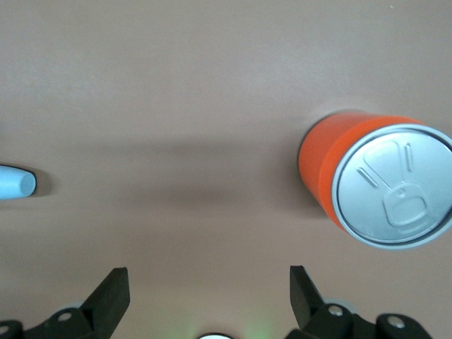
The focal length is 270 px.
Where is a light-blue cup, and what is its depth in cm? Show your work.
Location: (18, 183)
Edge pixels: (18, 169), (18, 198)
Size in pixels = 198 − 169 = 29 px
Physical size ≈ 6.1 cm
Distance = focal length × physical size ÷ size in pixels = 270 × 6.1 ÷ 29 = 56.8 cm
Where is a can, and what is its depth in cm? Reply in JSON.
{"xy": [376, 169], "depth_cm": 33.9}
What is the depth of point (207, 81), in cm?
52.6
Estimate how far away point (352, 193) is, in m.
0.35
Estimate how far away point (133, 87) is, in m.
0.54
